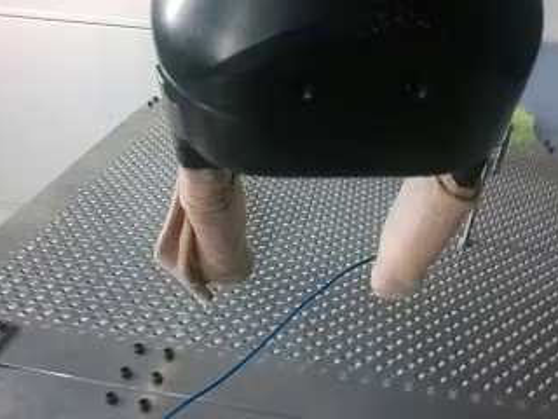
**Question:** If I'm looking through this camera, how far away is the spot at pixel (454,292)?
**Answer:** 22.9 inches

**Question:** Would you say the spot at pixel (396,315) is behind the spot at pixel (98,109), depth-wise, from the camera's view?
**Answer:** No

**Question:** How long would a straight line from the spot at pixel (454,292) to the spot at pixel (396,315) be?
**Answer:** 3.2 inches

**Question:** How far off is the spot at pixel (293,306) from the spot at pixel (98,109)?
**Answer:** 48.1 inches

